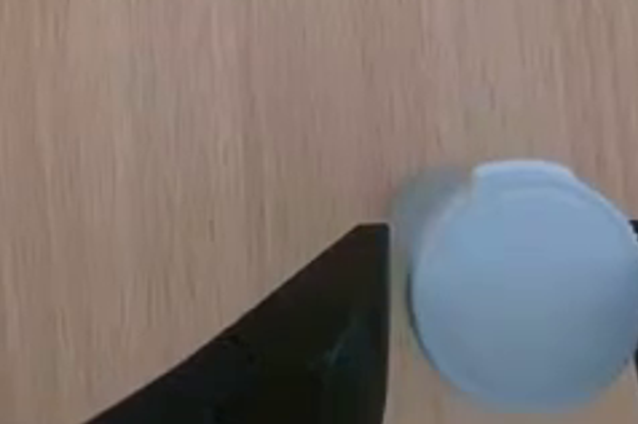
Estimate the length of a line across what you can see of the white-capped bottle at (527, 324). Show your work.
Actual size: about 2.9 cm
Opposite edges: (509, 162), (537, 413)
Size in pixels = sqrt((537 - 509)^2 + (413 - 162)^2) = 253 px
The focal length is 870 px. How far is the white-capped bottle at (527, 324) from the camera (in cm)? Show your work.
Depth = focal length * actual size / size in pixels = 870 * 2.9 / 253 = 10.0 cm
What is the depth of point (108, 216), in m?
0.14
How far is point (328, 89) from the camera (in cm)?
14.8
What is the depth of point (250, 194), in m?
0.15
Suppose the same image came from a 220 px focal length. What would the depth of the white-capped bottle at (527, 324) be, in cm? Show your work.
Depth = focal length * actual size / size in pixels = 220 * 2.9 / 253 = 2.5 cm
